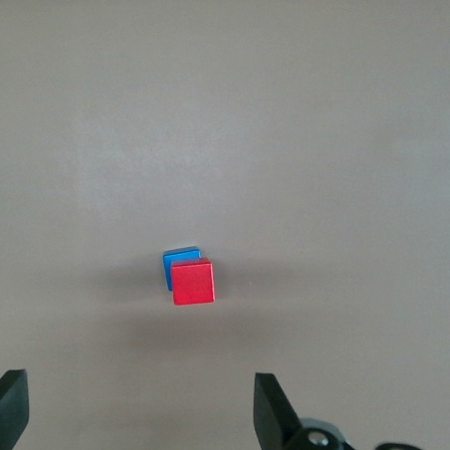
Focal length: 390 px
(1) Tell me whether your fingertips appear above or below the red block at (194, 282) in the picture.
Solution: below
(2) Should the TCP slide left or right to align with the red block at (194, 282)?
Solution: right
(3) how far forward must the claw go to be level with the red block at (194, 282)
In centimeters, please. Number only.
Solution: 29.3
